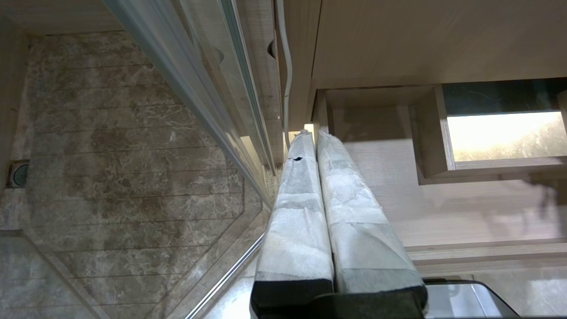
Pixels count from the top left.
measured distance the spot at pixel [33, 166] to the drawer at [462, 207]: 48.6 inches
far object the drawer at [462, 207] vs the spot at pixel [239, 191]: the spot at pixel [239, 191]
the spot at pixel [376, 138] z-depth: 30.9 inches
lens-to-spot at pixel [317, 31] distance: 16.7 inches
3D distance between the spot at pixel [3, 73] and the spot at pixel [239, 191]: 32.6 inches
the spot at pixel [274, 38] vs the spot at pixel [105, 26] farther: the spot at pixel [105, 26]
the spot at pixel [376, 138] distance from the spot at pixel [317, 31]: 16.7 inches
